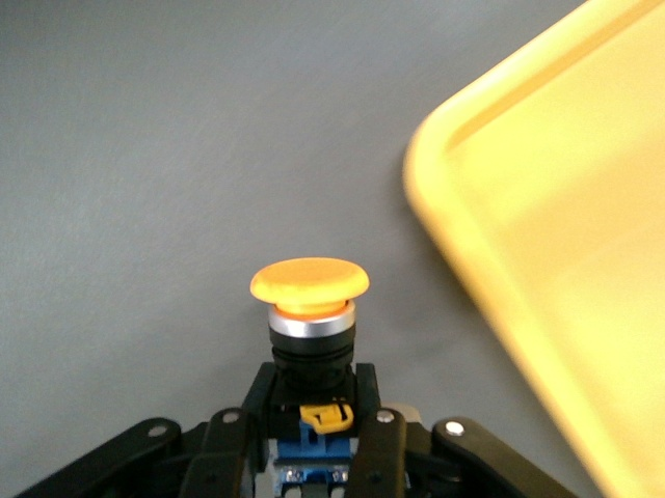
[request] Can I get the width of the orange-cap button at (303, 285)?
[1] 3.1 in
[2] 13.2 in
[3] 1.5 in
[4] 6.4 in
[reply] 3
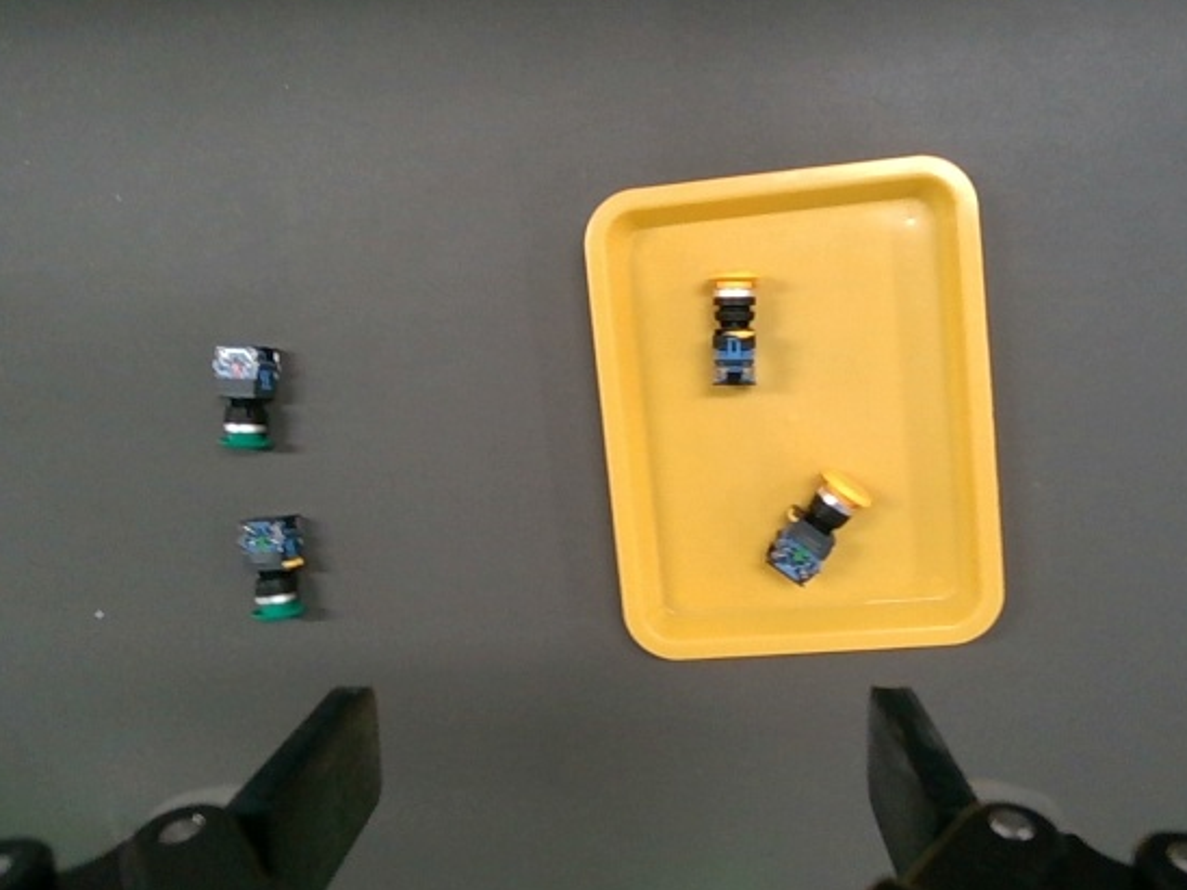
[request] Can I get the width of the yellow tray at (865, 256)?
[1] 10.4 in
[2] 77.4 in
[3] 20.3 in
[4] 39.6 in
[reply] 1
